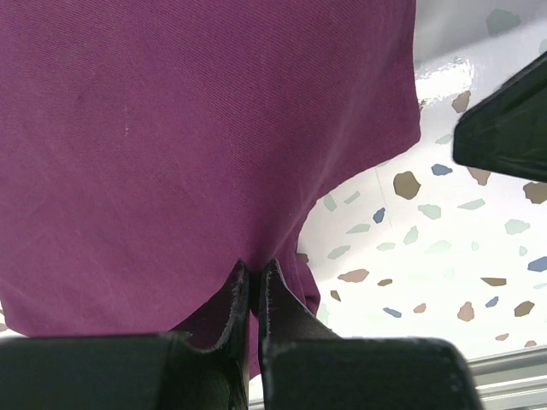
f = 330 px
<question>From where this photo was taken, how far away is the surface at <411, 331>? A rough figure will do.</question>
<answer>257 millimetres.</answer>
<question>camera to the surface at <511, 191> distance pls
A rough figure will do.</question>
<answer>194 millimetres.</answer>
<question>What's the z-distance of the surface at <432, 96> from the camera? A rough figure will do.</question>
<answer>170 millimetres.</answer>
